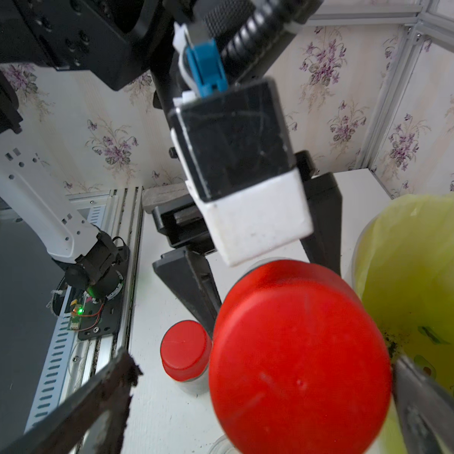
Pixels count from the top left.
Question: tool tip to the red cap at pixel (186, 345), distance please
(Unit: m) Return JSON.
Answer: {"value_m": 0.295}

